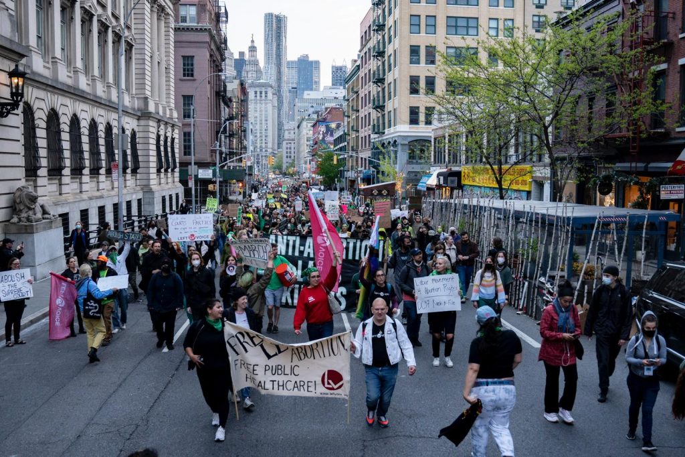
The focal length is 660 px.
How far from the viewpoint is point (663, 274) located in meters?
10.4

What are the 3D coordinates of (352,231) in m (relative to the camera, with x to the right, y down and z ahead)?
(0.34, 0.10, 21.84)

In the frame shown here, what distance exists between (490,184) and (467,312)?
100ft

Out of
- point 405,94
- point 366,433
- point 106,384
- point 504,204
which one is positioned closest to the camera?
point 366,433

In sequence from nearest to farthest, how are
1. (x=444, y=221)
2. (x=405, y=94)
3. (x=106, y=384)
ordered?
(x=106, y=384) → (x=444, y=221) → (x=405, y=94)

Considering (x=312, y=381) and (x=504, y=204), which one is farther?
(x=504, y=204)

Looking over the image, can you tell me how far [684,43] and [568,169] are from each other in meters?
8.95

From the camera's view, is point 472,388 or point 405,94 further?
point 405,94

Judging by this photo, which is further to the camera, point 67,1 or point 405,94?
point 405,94

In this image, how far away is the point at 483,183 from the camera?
45812mm

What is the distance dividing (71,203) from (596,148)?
76.3ft

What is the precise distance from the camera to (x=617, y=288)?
895cm

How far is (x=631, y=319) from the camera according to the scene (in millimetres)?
9172

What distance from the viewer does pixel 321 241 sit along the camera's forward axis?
1143cm

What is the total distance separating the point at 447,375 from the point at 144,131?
3949 cm

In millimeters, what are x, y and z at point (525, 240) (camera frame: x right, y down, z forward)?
(4905, 332, 17703)

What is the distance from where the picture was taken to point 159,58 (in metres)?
50.6

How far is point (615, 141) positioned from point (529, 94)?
415 cm

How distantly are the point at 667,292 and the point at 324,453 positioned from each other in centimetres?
606

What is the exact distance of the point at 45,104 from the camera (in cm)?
2667

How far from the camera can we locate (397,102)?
68.7m

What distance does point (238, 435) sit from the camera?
778cm

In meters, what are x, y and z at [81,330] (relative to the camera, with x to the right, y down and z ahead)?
(-5.41, 2.12, 13.72)
